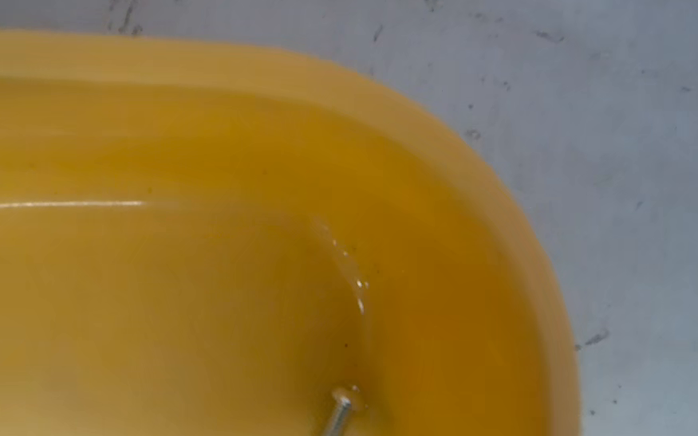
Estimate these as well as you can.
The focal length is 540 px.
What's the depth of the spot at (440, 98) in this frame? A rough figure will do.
The camera is 0.15 metres from the spot at (440, 98).
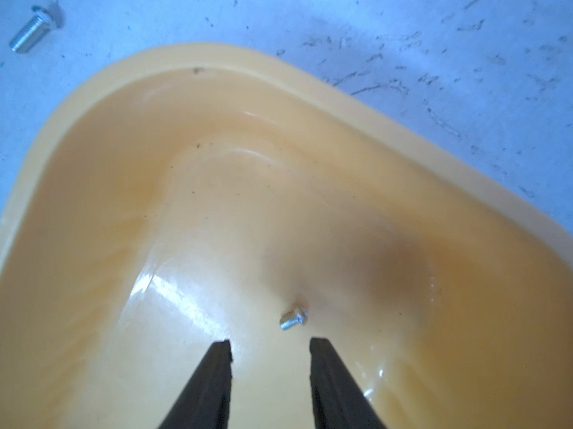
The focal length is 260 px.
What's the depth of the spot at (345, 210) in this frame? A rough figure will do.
The camera is 0.13 metres from the spot at (345, 210).
